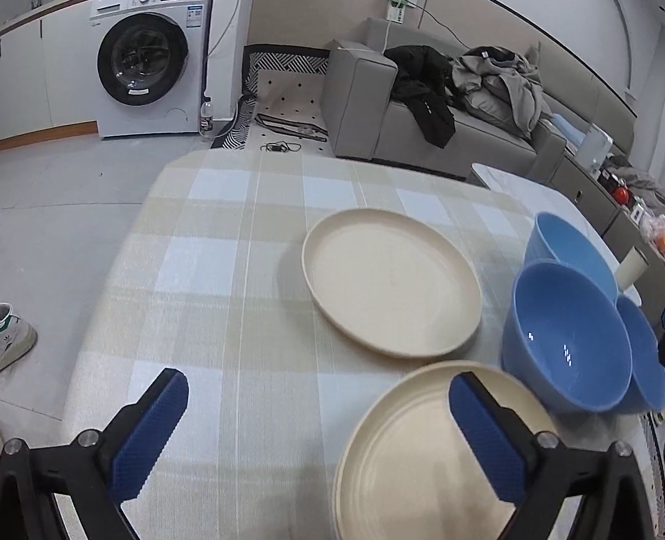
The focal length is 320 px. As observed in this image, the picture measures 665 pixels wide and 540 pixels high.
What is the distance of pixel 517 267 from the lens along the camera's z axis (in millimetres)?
519

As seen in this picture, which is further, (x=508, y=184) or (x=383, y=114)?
(x=383, y=114)

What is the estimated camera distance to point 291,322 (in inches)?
12.62

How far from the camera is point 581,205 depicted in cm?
155.1

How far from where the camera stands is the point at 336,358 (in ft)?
0.996

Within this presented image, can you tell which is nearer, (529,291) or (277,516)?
(277,516)

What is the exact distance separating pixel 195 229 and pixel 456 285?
1.230ft

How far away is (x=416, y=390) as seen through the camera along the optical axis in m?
0.281

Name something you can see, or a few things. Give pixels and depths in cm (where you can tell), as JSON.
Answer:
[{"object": "back bowl", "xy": [568, 246], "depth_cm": 48.3}, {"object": "checked tablecloth", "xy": [226, 291], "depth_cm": 32.4}, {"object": "pale cup", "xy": [635, 267]}]

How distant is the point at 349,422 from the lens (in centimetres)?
25.5

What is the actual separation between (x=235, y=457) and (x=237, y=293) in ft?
0.573

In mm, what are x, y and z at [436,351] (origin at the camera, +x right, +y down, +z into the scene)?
(116, 89, 323)

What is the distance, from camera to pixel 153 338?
0.262 metres

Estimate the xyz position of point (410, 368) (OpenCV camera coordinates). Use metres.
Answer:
(0.084, 0.105, 0.316)

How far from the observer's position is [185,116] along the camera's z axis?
5.617ft

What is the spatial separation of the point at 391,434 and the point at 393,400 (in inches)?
1.26

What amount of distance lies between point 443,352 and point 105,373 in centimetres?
34.8

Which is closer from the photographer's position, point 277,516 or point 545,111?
point 277,516
